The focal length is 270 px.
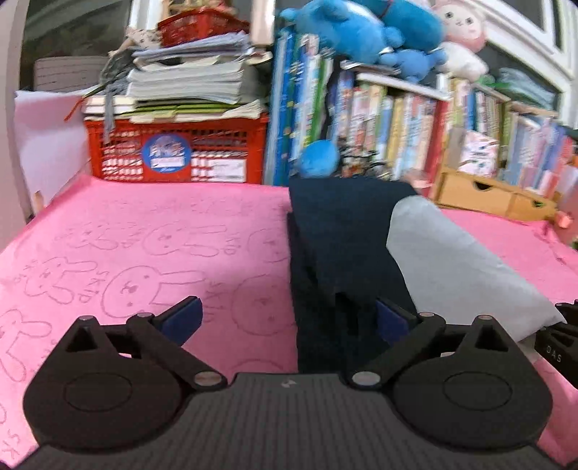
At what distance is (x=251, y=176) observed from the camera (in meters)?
0.465

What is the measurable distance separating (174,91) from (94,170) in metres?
0.261

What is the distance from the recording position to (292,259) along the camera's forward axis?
0.286 metres

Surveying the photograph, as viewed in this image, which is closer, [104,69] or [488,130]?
[104,69]

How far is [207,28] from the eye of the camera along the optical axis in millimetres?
363

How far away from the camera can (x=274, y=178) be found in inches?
18.85

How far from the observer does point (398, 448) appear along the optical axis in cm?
3.6

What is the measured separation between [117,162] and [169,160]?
0.118 meters

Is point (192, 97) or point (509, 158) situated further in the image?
point (509, 158)

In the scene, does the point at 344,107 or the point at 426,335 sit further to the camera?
the point at 344,107

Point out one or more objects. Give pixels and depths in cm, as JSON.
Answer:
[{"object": "red crate", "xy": [174, 152], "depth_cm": 43.8}, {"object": "pink bunny-print cloth", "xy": [145, 252], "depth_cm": 27.7}]

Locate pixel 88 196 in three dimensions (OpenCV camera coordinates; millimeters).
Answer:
(-358, -71, 386)

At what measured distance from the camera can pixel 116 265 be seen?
0.250 meters

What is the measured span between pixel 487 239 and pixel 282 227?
0.380 m

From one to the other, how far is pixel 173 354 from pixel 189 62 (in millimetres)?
435

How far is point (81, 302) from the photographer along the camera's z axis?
195 millimetres

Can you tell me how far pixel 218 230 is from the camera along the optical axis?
13.17 inches

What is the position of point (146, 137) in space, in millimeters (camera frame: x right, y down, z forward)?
(-257, -179, 421)
